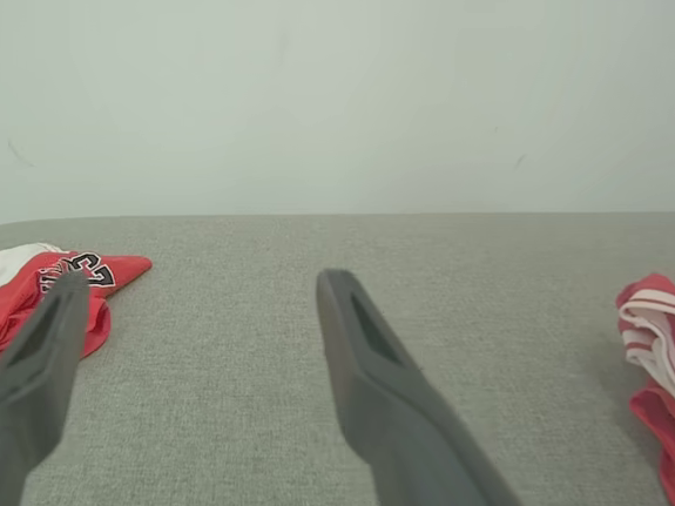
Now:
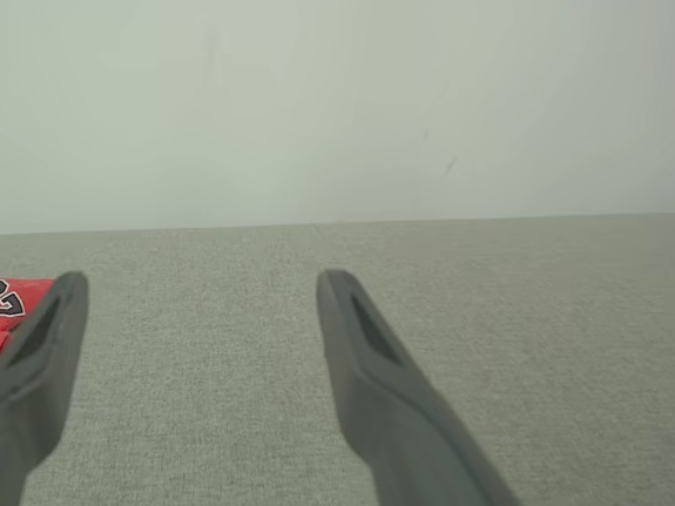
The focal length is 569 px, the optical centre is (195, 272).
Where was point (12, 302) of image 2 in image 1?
[104, 274]
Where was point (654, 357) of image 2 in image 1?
out of view
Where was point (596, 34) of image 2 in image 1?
out of view
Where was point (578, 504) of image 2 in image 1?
[653, 477]
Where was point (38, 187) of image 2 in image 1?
[113, 174]
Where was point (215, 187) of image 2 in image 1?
[283, 177]
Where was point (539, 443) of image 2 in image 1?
[615, 420]
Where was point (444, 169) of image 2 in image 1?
[516, 163]
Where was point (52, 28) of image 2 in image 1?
[133, 21]
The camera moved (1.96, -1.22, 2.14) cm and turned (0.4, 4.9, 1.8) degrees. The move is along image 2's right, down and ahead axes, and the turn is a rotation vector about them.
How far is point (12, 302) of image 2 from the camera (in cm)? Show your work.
Same point in image 1: (104, 274)
Lens distortion: small
Without the rotation = (104, 274) rotated by (-0.4, -4.9, -1.8) degrees = (53, 282)
Parallax in x = 53 − 12 = 41 px
Pixels from centre = 53 − 195 = -142 px
Depth = (focal length × move right − pixels from centre × move ahead) ÷ parallax = (569 × 1.96 − (-142) × 2.14) ÷ 41 = (1115.24 − (-303.88)) ÷ 41 = 1419.12 ÷ 41 = 34.6 cm
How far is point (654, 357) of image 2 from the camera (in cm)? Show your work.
Same point in image 1: out of view, so can't triangulate
Estimated depth ≈ 29.8 cm
